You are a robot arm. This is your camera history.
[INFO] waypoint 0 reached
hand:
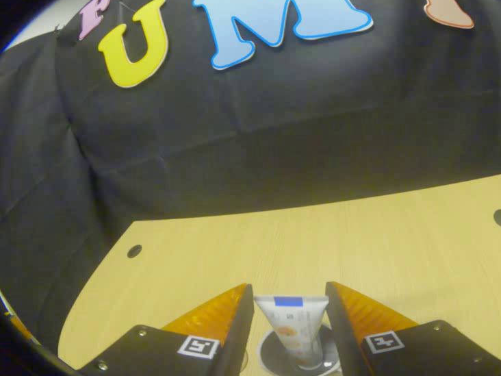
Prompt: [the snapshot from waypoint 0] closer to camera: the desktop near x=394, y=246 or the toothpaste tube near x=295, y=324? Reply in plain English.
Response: Of the desktop near x=394, y=246 and the toothpaste tube near x=295, y=324, the shallower in depth is the toothpaste tube.

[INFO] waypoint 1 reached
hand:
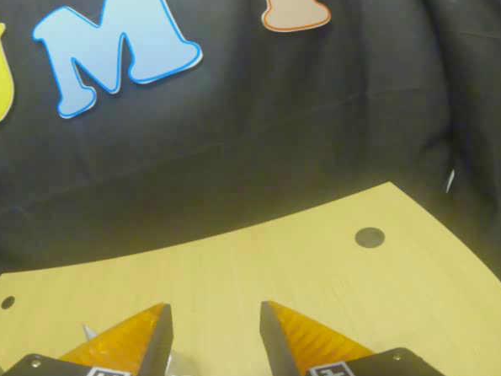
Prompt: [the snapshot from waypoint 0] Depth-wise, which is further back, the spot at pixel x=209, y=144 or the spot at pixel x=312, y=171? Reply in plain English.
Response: Of the spot at pixel x=209, y=144 and the spot at pixel x=312, y=171, the more distant from the viewpoint is the spot at pixel x=209, y=144.

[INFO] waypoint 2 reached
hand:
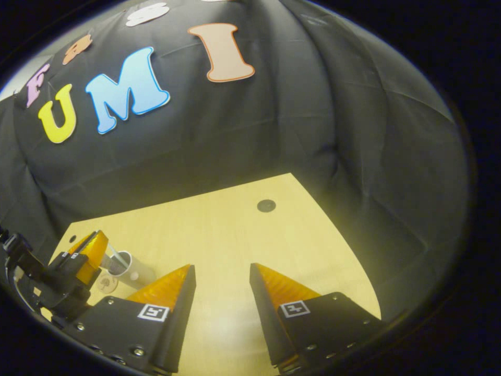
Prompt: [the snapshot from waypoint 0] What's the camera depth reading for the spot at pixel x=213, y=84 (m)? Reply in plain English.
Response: The picture puts the spot at pixel x=213, y=84 at a depth of 0.48 metres.

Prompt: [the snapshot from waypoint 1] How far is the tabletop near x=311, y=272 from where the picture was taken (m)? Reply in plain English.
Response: The depth at the tabletop near x=311, y=272 is 0.42 metres.

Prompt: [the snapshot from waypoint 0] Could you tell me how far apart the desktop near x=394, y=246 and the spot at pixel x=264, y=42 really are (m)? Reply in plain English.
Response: The distance from the desktop near x=394, y=246 to the spot at pixel x=264, y=42 is 0.50 metres.

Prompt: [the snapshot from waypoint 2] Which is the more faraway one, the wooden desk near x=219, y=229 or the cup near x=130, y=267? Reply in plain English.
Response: Of the wooden desk near x=219, y=229 and the cup near x=130, y=267, the camera is farther from the wooden desk.

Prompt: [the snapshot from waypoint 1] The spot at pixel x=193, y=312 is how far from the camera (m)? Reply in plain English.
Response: The spot at pixel x=193, y=312 appears at a camera distance of 0.38 metres.

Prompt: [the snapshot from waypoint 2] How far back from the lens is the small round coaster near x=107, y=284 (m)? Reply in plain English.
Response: The estimated depth of the small round coaster near x=107, y=284 from the camera is 0.24 metres.

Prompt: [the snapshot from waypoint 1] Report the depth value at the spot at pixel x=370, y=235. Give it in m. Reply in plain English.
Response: Relative to the camera, the spot at pixel x=370, y=235 sits at a depth of 0.47 metres.

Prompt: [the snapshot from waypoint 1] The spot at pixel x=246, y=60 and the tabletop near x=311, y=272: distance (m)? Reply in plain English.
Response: The 3D distance between the spot at pixel x=246, y=60 and the tabletop near x=311, y=272 comes to 0.43 metres.

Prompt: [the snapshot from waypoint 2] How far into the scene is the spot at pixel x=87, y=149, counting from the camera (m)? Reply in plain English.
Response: The spot at pixel x=87, y=149 is at a depth of 0.46 metres.

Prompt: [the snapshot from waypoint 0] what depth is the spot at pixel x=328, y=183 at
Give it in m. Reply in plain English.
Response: The distance from the camera to the spot at pixel x=328, y=183 is 0.48 metres.

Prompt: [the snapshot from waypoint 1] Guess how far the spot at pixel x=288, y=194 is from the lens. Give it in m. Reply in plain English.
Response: The distance between the camera and the spot at pixel x=288, y=194 comes out to 0.60 metres.

